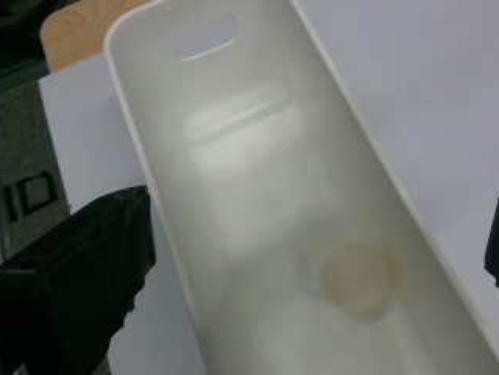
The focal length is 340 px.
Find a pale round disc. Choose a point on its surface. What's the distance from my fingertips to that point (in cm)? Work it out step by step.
Where the fingertips would meet: pixel (317, 210), depth ≈ 11.4 cm
Pale round disc: pixel (356, 275), depth ≈ 21.4 cm
Forward = object depth - fingertip depth = 21.4 - 11.4 = 10.0 cm
Right of the fingertips ≈ 3.3 cm
Down from the fingertips ≈ 4.8 cm
Straight-line distance = √(forward² + right² + down²) = √(10.0² + 3.3² + 4.8²) = 11.6 cm
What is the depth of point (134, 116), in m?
0.16
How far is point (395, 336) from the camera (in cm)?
20.2
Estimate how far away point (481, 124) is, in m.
0.24
